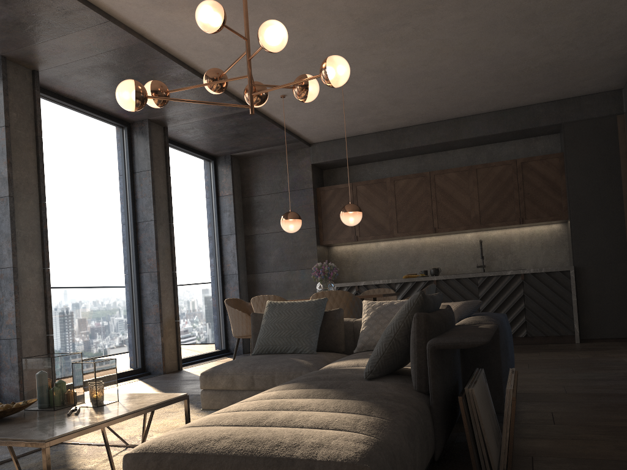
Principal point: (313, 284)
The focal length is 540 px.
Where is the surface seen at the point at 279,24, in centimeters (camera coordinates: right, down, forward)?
(-21, -159, 331)

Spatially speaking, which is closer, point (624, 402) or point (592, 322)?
point (624, 402)

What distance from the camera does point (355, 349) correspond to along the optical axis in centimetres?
388

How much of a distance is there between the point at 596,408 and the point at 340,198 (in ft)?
17.4

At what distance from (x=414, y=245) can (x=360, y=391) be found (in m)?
5.95

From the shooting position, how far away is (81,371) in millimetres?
2675

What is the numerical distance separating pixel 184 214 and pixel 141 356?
2.13 m

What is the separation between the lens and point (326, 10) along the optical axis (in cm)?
430

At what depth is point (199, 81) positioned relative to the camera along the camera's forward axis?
540 cm

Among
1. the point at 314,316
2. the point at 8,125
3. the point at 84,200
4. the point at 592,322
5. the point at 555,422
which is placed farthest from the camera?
the point at 592,322

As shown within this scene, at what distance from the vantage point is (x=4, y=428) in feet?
7.49

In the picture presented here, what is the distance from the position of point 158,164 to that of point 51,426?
4798 millimetres

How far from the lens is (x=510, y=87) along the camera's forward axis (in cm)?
625

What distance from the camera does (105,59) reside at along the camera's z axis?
4779 mm

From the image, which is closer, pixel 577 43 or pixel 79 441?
pixel 79 441

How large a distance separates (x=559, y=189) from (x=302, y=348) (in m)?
4.73

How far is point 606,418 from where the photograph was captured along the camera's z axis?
303 cm

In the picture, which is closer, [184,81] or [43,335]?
[43,335]

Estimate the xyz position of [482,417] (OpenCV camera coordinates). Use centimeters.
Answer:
(71, 56, 228)

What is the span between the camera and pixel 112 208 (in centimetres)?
613

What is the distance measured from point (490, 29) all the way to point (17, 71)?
4193 millimetres

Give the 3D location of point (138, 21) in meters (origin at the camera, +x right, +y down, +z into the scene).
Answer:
(-1.39, -2.08, 4.27)

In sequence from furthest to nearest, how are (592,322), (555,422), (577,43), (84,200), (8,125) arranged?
(592,322) → (84,200) → (577,43) → (8,125) → (555,422)
